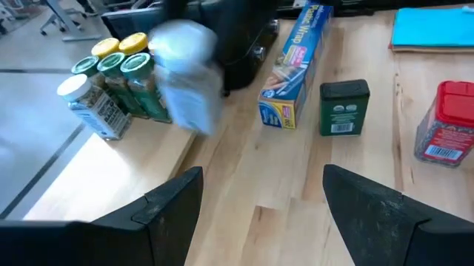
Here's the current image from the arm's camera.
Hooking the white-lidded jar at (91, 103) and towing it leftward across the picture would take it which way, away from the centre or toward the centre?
Away from the centre
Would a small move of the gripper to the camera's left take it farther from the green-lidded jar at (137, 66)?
No
